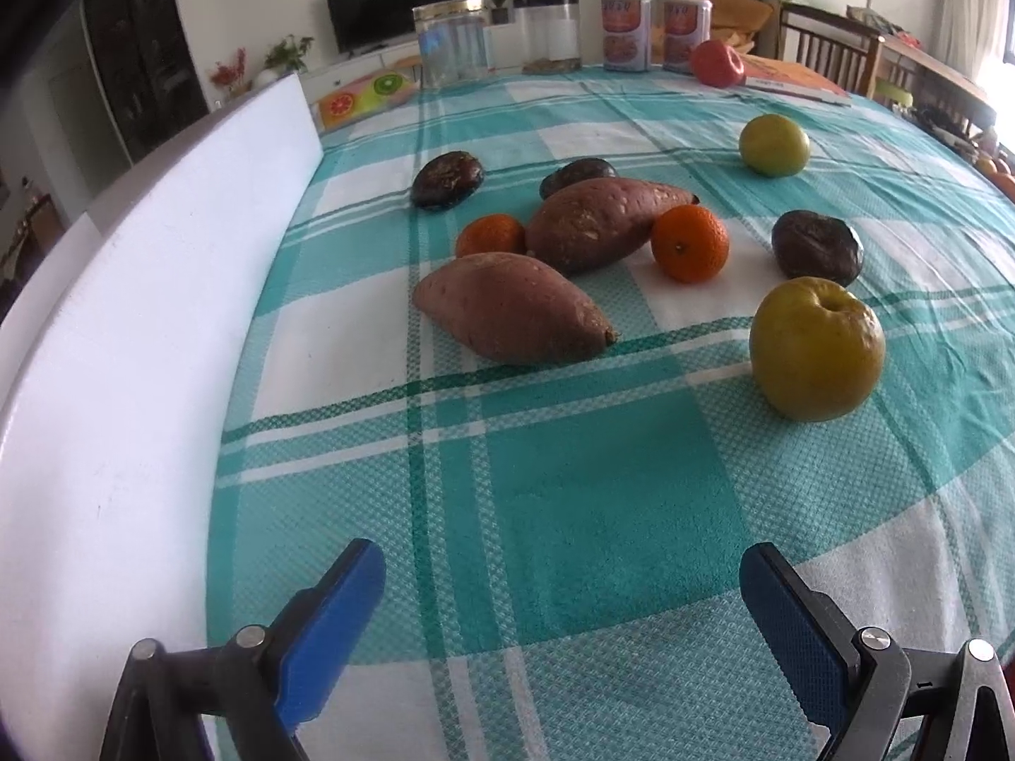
* **straight-line distance the red apple at [715, 62] to the sweet potato at [503, 304]:** 486 millimetres.
* **farther from lens, the sweet potato at [503, 304] or the red apple at [715, 62]:** The red apple.
* **the sweet potato at [503, 304] width across:** 38 millimetres.
